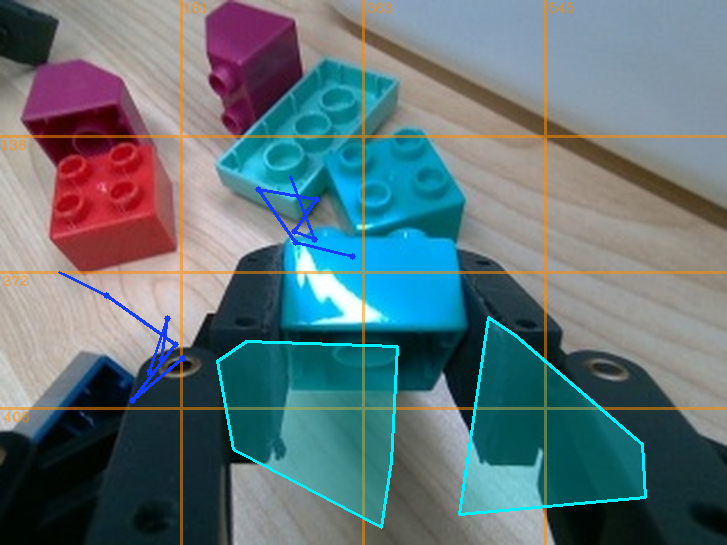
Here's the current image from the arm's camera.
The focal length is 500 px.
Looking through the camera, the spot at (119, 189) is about 14.1 centimetres away.
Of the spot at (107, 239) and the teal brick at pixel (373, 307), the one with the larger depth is the spot at (107, 239).
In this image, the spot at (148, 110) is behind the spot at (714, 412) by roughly 7.2 centimetres.
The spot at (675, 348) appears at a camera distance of 13.0 centimetres.
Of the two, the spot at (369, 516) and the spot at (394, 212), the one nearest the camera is the spot at (369, 516).
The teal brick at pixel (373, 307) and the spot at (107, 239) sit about 9.7 centimetres from each other.
